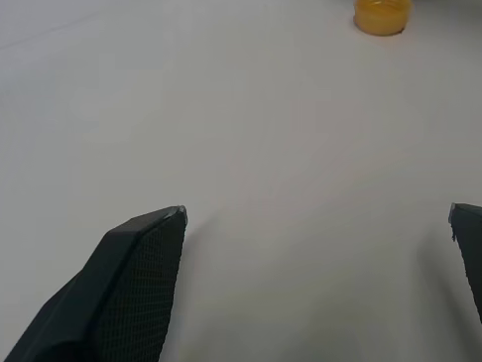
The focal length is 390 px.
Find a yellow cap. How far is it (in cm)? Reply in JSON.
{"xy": [383, 11], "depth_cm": 21.4}
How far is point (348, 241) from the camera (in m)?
0.124
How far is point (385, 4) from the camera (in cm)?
21.6
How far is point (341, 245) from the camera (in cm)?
12.4
